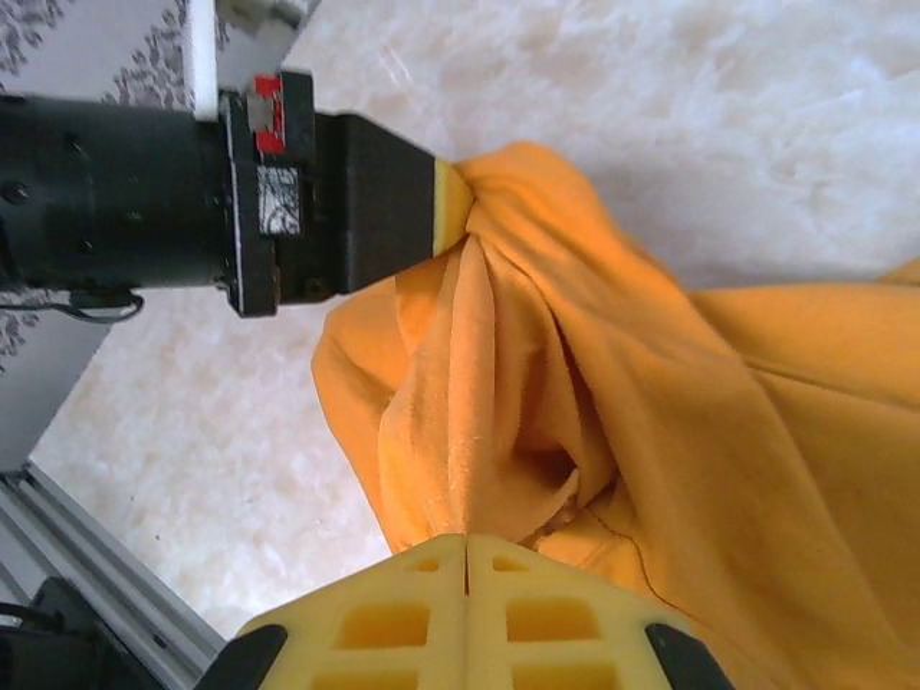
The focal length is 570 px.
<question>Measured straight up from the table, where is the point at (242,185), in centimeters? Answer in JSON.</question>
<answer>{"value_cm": 21.1}</answer>
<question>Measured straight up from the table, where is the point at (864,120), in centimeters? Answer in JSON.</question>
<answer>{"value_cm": 0.0}</answer>
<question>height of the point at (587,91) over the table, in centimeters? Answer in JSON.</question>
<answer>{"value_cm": 0.0}</answer>
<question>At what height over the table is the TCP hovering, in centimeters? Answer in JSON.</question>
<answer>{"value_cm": 19.5}</answer>
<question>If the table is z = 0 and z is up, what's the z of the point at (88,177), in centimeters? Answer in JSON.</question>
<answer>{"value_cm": 23.0}</answer>
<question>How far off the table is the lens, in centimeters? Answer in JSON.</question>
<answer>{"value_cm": 28.4}</answer>
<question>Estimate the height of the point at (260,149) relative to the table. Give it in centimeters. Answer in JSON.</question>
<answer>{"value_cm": 21.3}</answer>
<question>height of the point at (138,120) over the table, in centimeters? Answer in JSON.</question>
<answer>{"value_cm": 22.7}</answer>
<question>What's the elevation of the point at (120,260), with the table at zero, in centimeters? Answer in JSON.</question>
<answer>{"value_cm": 21.3}</answer>
